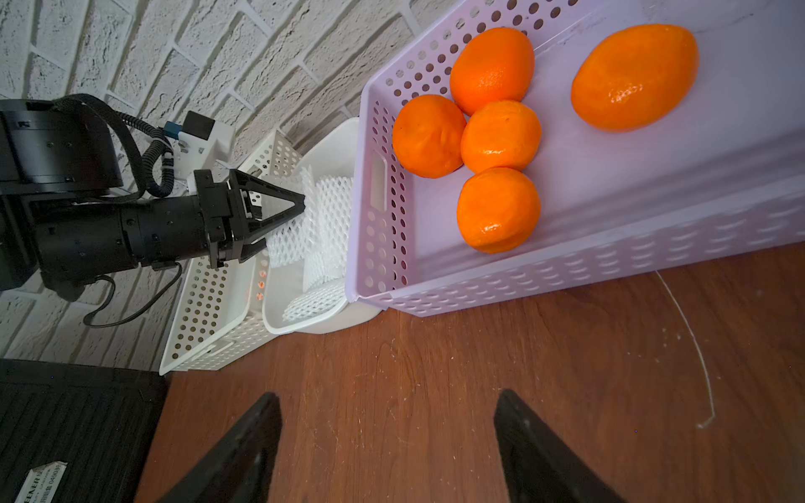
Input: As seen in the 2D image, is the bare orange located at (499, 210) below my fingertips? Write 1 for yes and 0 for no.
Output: 0
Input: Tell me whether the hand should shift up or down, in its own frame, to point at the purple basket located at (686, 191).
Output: up
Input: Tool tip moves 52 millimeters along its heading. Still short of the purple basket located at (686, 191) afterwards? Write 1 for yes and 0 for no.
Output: 1
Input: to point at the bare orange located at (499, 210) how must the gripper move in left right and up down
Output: right: 76 millimeters and up: 20 millimeters
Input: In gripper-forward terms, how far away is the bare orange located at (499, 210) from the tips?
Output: 128 millimeters
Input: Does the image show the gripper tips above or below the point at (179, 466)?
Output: above
